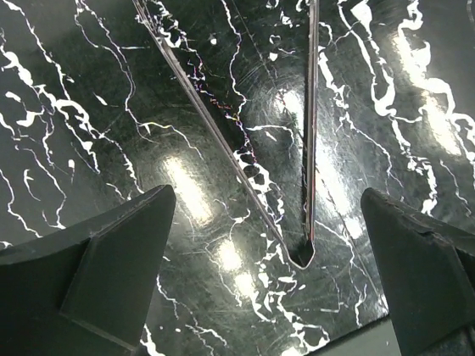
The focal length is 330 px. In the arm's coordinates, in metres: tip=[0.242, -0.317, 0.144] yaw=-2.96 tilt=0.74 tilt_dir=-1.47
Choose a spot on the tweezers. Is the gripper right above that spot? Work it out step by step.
Tweezers: at (300, 258)
Spot straight below the gripper: (259, 159)
Offset right in the picture ≈ 0.038 m
Offset up in the picture ≈ -0.090 m
Picture right, in the arm's axes = (cos(yaw), sin(yaw)) = (cos(-2.96), sin(-2.96)) = (-0.984, -0.181)
Picture up, in the arm's axes = (-sin(yaw), cos(yaw)) = (0.181, -0.984)
Move = offset right × picture right + offset up × picture up = 0.038 × (-0.984, -0.181) + (-0.090) × (0.181, -0.984) = (-0.054, 0.082) m
New position = tip + move = (0.242, -0.317) + (-0.054, 0.082) = (0.188, -0.235) m
Length of the move = √((-0.054)² + 0.082²) = 0.098 m
Lined up (within 0.02 m)? 0.098 ≥ 0.02, so no
